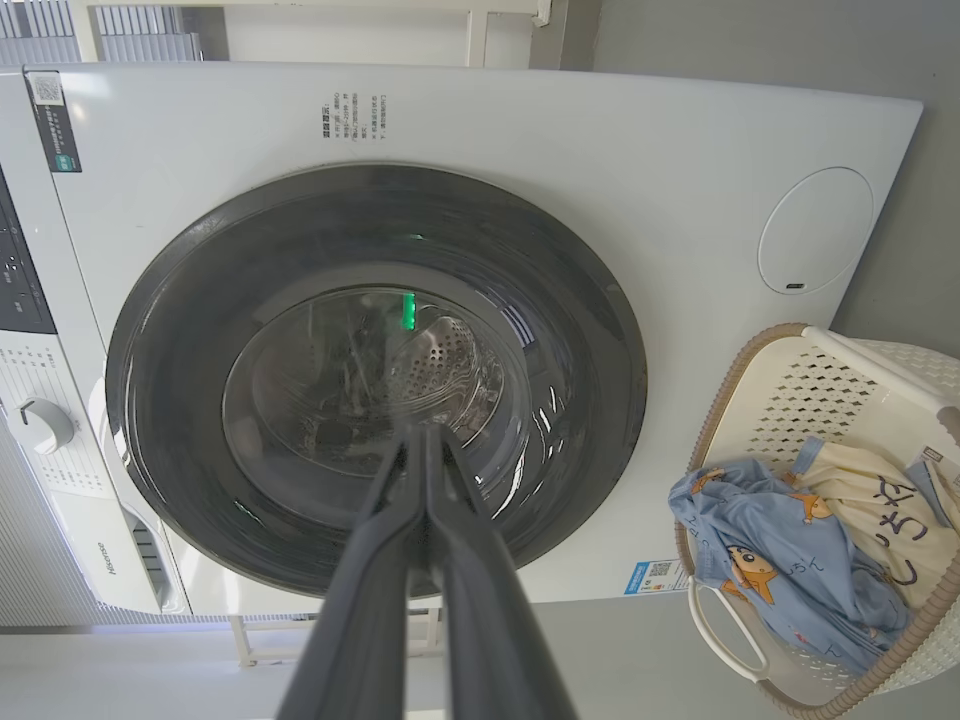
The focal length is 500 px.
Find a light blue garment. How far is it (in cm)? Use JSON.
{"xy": [772, 538], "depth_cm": 40.5}
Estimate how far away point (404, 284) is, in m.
0.391
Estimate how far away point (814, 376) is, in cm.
41.7
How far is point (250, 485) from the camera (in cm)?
50.0
